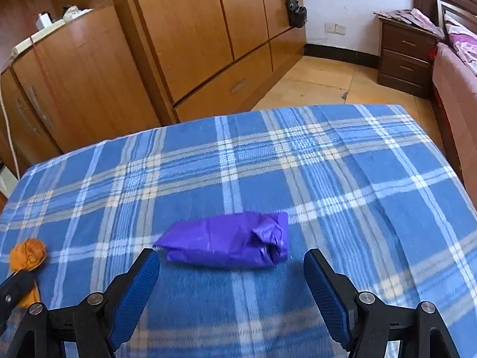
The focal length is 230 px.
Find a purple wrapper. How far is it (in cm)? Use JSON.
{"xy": [248, 239], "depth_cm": 11.5}
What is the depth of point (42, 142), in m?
0.52
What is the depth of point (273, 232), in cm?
10.7
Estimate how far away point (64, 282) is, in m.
0.14
